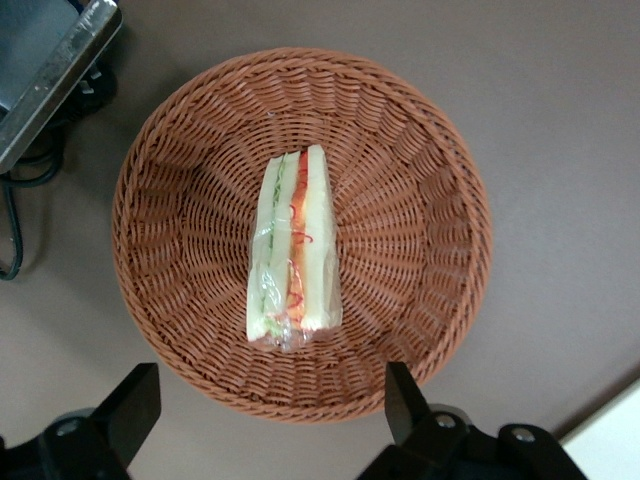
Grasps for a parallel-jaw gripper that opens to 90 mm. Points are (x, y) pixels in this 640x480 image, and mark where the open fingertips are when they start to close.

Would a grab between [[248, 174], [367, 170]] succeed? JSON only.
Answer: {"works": false, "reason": "slips"}

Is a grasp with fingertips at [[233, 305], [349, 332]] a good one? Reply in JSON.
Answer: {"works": true}

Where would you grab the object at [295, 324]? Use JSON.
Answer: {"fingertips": [[235, 268], [350, 305]]}

